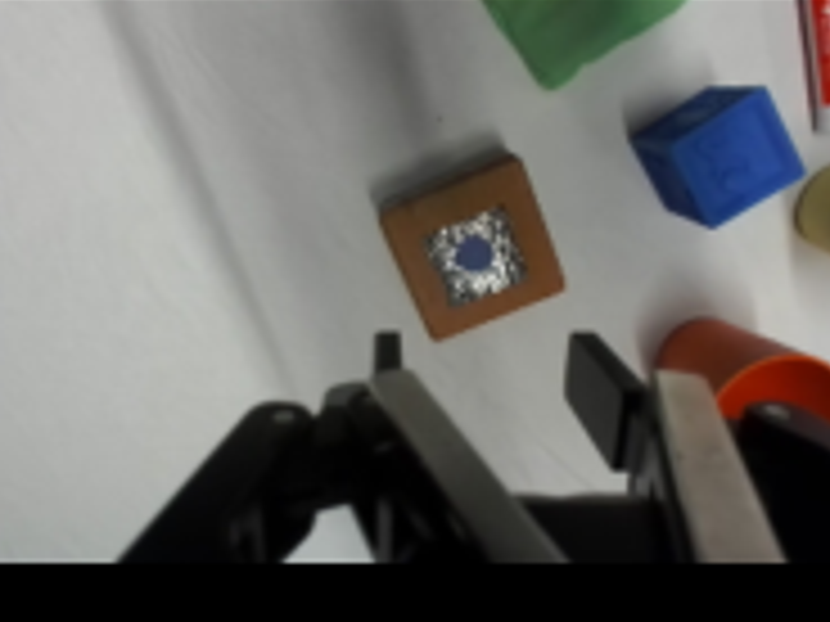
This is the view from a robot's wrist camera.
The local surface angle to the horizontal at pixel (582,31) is 2°.
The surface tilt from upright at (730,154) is 88°.
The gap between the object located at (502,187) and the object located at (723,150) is 7 cm.
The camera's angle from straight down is 20°.
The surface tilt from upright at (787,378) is 13°.
